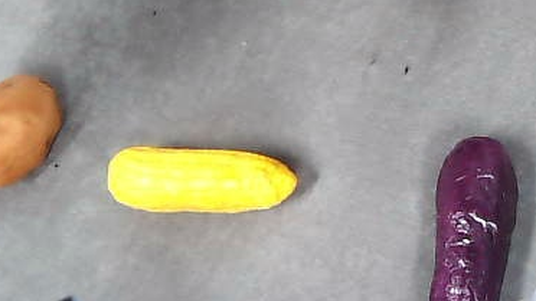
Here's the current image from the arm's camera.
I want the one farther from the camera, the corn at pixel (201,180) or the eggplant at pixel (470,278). The corn.
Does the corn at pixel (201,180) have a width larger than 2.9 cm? Yes.
